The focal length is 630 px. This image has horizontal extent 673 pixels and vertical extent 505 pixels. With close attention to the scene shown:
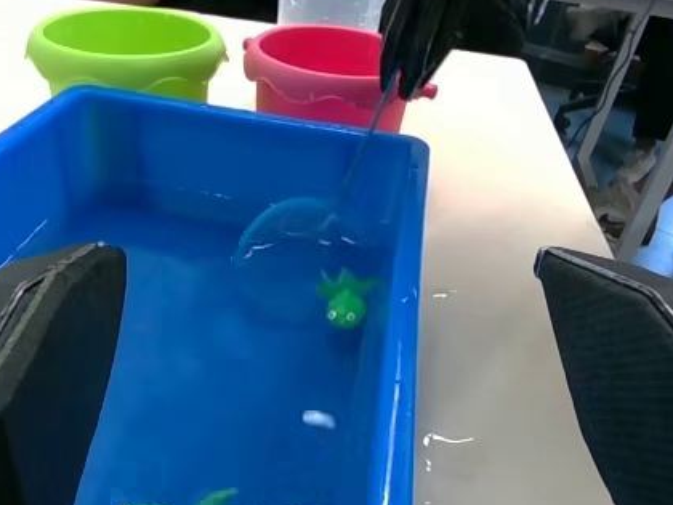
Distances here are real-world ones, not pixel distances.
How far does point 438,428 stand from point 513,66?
51.9 cm

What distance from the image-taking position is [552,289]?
0.300 feet

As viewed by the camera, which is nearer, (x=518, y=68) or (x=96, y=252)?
(x=96, y=252)

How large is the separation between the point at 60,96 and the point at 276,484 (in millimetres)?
218

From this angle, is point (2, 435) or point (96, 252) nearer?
point (2, 435)

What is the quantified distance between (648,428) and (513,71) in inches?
25.38

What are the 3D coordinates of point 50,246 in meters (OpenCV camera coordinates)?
(-0.140, -0.003, 0.303)

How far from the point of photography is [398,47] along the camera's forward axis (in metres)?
0.28

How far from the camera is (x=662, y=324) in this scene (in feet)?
0.22

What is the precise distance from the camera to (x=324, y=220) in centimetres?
31.7

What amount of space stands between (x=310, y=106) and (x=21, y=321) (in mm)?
288

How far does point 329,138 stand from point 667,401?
0.796ft

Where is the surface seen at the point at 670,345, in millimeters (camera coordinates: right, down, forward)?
(34, 9, 65)

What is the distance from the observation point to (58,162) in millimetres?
301

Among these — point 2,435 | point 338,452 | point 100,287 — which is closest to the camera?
point 2,435

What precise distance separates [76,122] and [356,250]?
0.15 metres

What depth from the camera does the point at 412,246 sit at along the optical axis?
21.3 centimetres

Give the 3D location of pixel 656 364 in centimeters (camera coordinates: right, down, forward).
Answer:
(3.4, 1.2, 6.7)

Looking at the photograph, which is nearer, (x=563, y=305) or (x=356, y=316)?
(x=563, y=305)

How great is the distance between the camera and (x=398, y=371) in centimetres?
14.8

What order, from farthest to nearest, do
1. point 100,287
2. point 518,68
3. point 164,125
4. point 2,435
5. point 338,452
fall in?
point 518,68 > point 164,125 > point 338,452 > point 100,287 > point 2,435

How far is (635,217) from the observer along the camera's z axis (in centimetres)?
149.5

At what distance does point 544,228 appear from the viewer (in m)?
0.40
